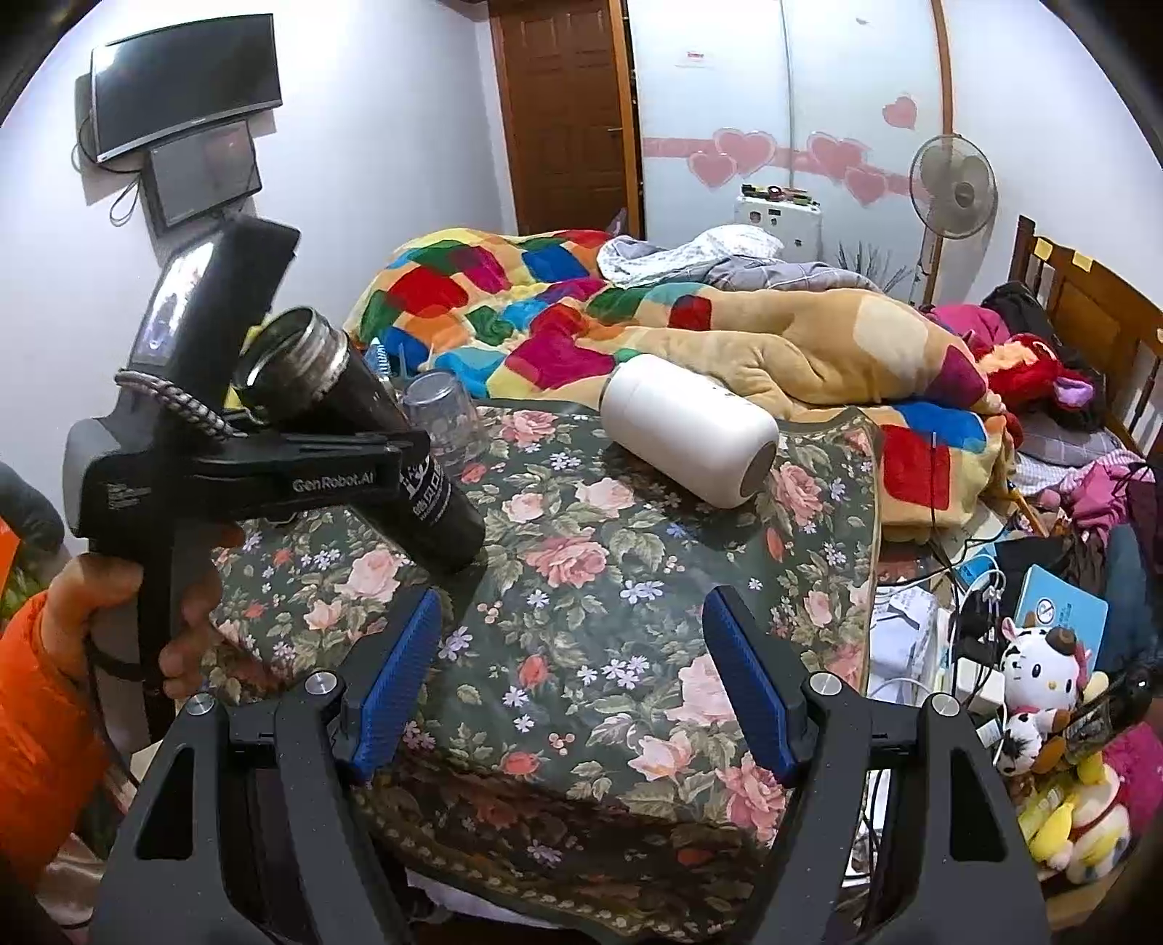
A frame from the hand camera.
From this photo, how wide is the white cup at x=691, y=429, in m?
0.081m
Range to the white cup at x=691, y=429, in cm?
31.4cm
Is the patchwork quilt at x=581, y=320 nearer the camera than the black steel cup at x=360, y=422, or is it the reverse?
The black steel cup
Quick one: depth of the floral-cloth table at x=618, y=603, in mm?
303mm
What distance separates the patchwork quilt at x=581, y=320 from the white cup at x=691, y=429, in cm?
54.1cm
